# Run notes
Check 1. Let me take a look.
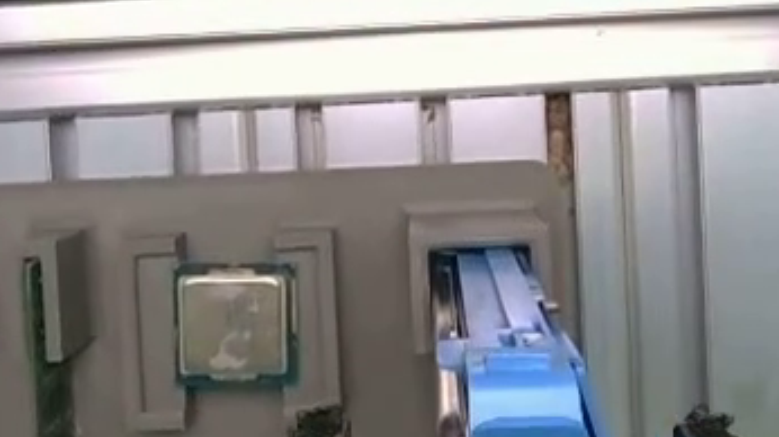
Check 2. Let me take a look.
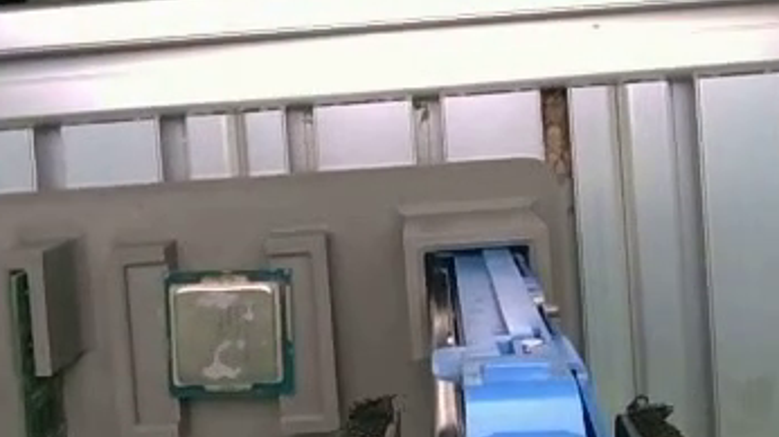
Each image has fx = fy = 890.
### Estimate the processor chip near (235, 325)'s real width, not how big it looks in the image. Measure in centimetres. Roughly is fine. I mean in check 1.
3 centimetres.

